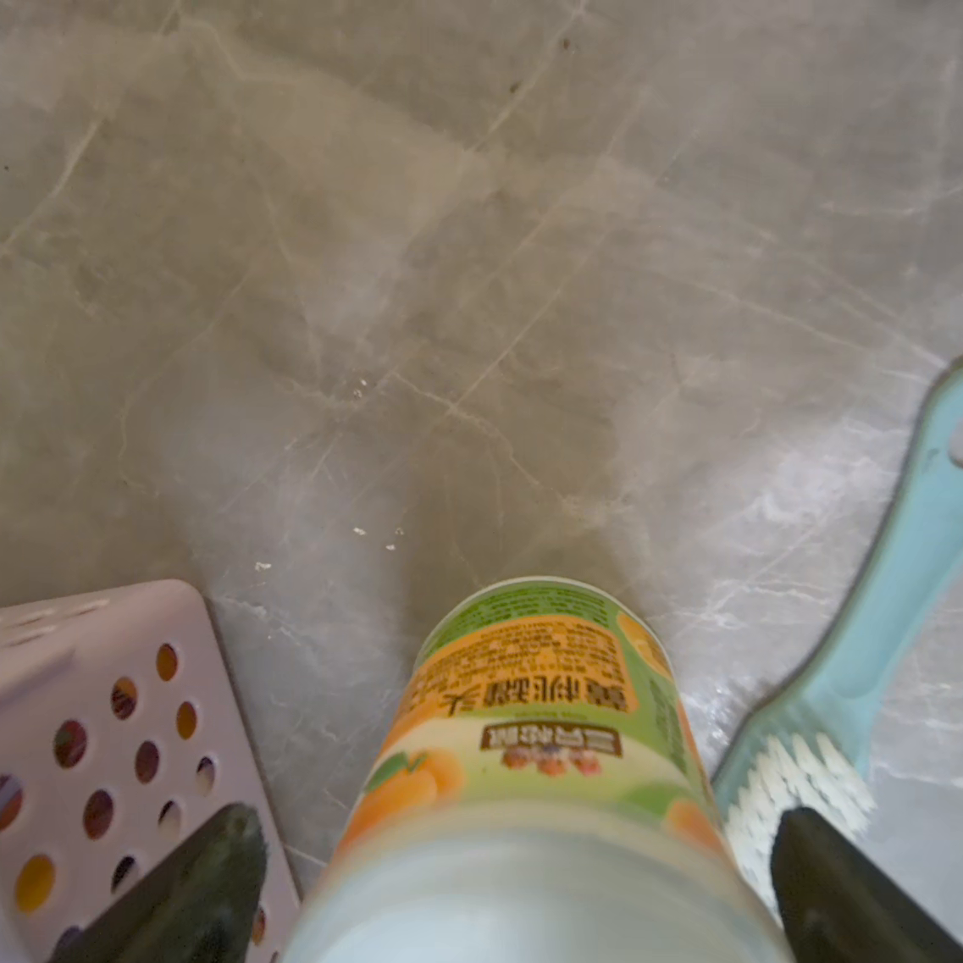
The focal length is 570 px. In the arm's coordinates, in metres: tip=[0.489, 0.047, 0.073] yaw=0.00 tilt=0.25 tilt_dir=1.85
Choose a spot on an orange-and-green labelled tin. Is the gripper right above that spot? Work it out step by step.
Orange-and-green labelled tin: pixel (521, 704)
Spot straight below the gripper: (508, 835)
Offset right in the picture ~ 0.001 m
Offset up in the picture ~ 0.019 m
Picture right, in the arm's axes = (cos(yaw), sin(yaw)) = (cos(0.00), sin(0.00)) = (1.000, 0.000)
Picture up, in the arm's axes = (-sin(yaw), cos(yaw)) = (0.000, 1.000)
Move = offset right * picture right + offset up * picture up = 0.001 * (1.000, 0.000) + 0.019 * (0.000, 1.000) = (0.001, 0.019) m
New position = tip + move = (0.489, 0.047) + (0.001, 0.019) = (0.490, 0.066) m
Length of the move = sqrt(0.001**2 + 0.019**2) = 0.019 m
Lined up (within 0.02 m)? 0.019 < 0.02, so yes
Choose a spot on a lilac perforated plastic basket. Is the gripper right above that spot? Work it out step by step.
Lilac perforated plastic basket: pixel (98, 669)
Spot straight below the gripper: (508, 835)
Offset right in the picture ~ -0.087 m
Offset up in the picture ~ 0.013 m
Picture right, in the arm's axes = (cos(yaw), sin(yaw)) = (cos(0.00), sin(0.00)) = (1.000, 0.000)
Picture up, in the arm's axes = (-sin(yaw), cos(yaw)) = (0.000, 1.000)
Move = offset right * picture right + offset up * picture up = -0.087 * (1.000, 0.000) + 0.013 * (0.000, 1.000) = (-0.087, 0.013) m
New position = tip + move = (0.489, 0.047) + (-0.087, 0.013) = (0.402, 0.060) m
Length of the move = sqrt((-0.087)**2 + 0.013**2) = 0.088 m
Lined up (within 0.02 m)? 0.088 >= 0.02, so no
